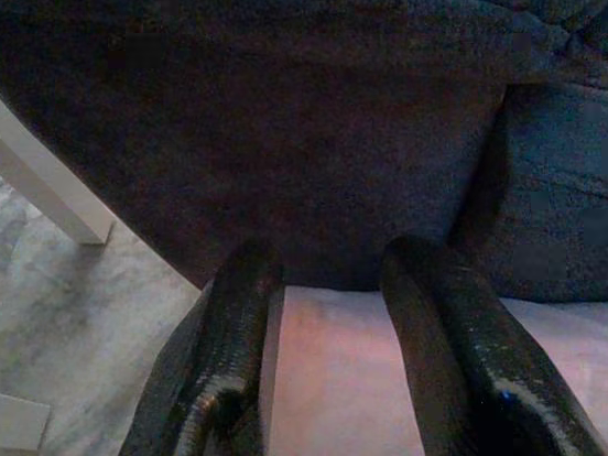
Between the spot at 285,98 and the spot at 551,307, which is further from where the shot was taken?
The spot at 551,307

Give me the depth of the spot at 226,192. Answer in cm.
23.3 cm

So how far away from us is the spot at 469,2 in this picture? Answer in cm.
9.7 cm

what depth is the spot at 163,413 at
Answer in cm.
5.7 cm

